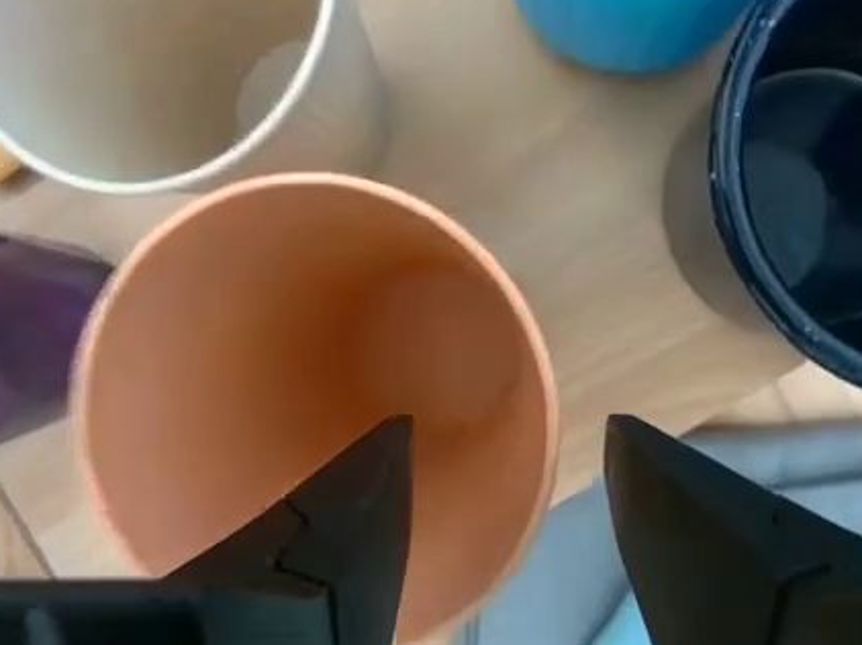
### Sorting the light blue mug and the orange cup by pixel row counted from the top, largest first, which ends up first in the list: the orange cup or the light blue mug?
The orange cup

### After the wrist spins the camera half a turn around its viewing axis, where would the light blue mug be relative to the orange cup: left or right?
Left

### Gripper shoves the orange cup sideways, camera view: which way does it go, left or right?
Left

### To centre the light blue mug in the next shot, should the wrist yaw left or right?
Right

